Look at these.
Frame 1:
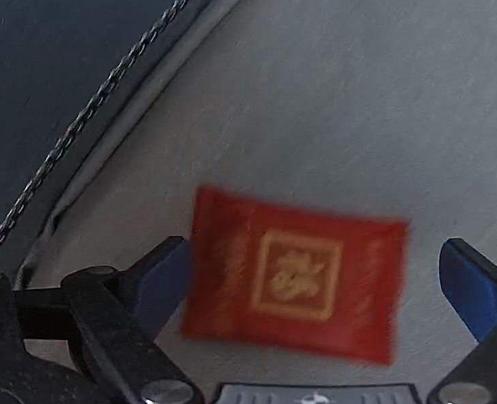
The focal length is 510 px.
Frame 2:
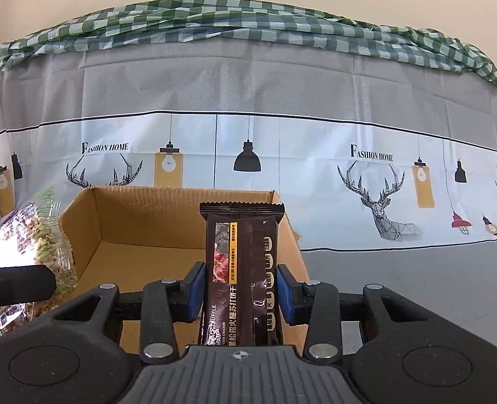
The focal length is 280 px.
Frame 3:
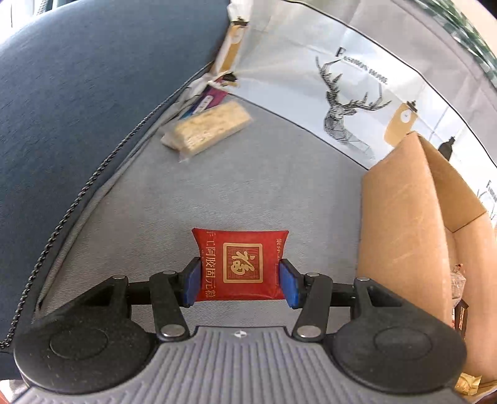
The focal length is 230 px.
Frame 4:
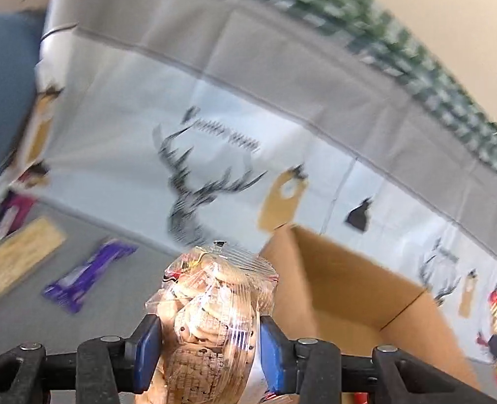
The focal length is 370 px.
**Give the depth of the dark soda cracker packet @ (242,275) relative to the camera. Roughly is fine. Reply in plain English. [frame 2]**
Its depth is about 136 millimeters.

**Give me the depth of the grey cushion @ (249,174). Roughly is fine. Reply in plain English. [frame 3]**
About 288 millimeters from the camera.

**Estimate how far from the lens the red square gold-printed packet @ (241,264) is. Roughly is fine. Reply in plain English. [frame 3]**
That's 146 millimeters.

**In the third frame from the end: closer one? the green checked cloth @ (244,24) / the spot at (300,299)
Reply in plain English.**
The spot at (300,299), I think.

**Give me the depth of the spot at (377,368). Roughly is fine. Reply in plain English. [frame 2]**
Roughly 48 millimeters.

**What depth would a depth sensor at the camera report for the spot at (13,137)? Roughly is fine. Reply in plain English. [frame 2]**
It's roughly 502 millimeters from the lens.

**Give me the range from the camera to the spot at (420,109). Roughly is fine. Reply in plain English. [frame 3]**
Depth: 390 millimeters.

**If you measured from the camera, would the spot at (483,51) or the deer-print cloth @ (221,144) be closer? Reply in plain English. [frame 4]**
The deer-print cloth @ (221,144) is the nearer one.

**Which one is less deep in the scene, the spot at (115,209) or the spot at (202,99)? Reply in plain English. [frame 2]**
Looks like the spot at (115,209).

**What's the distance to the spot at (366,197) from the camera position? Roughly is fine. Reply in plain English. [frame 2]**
About 606 millimeters.

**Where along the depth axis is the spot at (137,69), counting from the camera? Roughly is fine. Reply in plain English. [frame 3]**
It's about 168 millimeters away.

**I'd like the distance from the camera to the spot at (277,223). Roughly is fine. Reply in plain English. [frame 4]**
639 millimeters or so.

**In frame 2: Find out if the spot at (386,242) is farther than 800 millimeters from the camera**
no

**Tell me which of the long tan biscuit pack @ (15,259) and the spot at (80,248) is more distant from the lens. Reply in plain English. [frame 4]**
That would be the spot at (80,248).

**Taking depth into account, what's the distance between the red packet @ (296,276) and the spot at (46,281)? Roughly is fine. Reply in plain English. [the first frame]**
About 109 millimeters.

